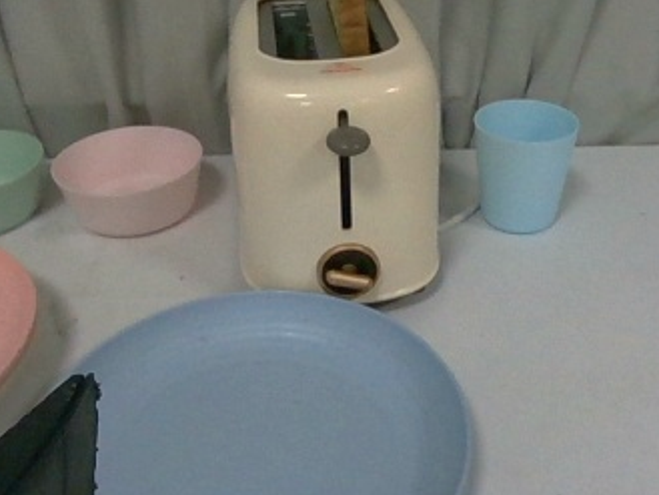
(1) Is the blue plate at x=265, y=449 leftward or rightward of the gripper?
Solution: Left
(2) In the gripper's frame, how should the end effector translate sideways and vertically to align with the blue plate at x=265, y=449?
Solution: Left 4.2 centimeters, down 25.8 centimeters
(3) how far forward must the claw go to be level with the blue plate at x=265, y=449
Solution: 22.5 centimeters
